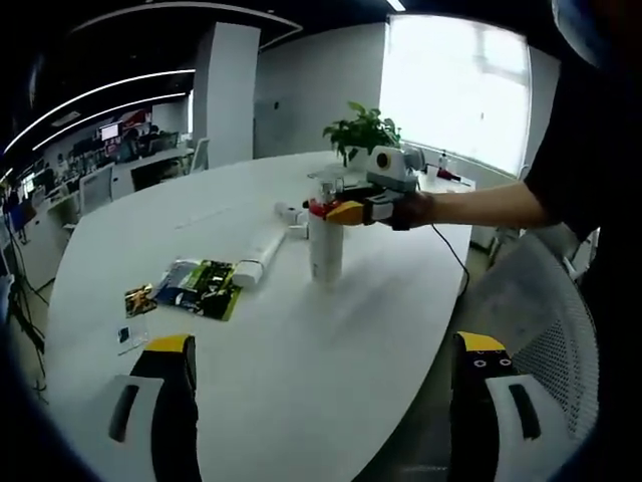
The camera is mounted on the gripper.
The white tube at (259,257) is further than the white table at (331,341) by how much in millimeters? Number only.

88

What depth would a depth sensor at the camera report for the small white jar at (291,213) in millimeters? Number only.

478

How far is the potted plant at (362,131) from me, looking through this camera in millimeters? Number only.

882

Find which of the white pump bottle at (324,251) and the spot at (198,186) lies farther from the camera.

spot at (198,186)

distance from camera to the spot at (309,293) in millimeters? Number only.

311

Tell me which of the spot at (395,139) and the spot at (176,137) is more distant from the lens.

spot at (176,137)

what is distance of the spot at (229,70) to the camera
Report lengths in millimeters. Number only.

1998

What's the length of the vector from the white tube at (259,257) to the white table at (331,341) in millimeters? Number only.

174

